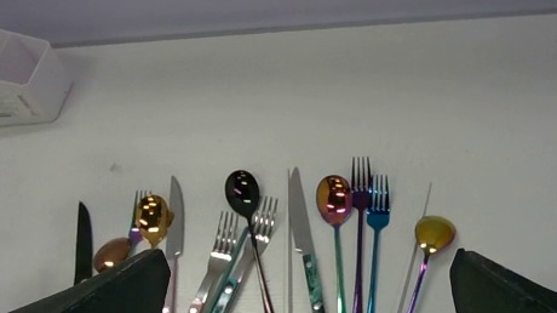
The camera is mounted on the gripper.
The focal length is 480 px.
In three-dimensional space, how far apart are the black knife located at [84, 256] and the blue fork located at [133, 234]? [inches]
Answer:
roughly 2.4 inches
